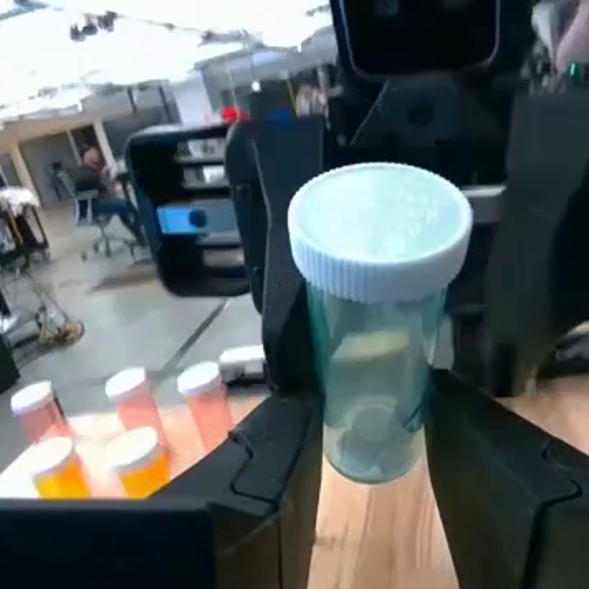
Input: Suppose the yellow bottle located at (136, 454) is moved to where the white cap located at (379, 214) now sits. Which way does it go in the image, left or right?
Output: right
Input: If the yellow bottle located at (136, 454) were packed so it is in the same image column as the white cap located at (379, 214), would that mean pushing it left?
Output: no
Input: Suppose a lens blur is added that grows stronger with distance from the camera. Which of the white cap located at (379, 214) or the yellow bottle located at (136, 454) would be less blurred?
Output: the white cap
